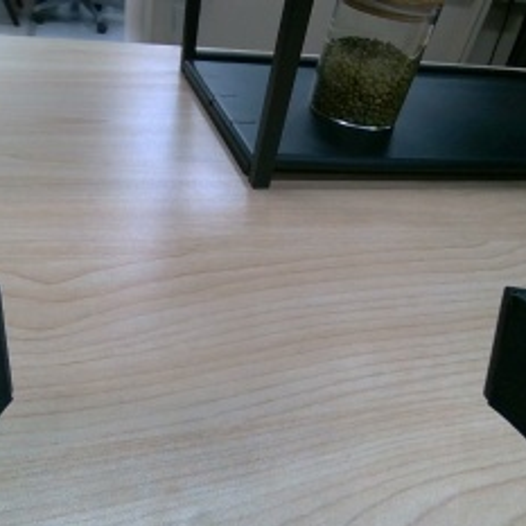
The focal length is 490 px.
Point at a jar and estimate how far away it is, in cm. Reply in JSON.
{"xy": [378, 32], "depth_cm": 30.2}
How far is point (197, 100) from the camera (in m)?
0.366
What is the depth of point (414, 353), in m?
0.185
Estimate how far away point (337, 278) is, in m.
0.215
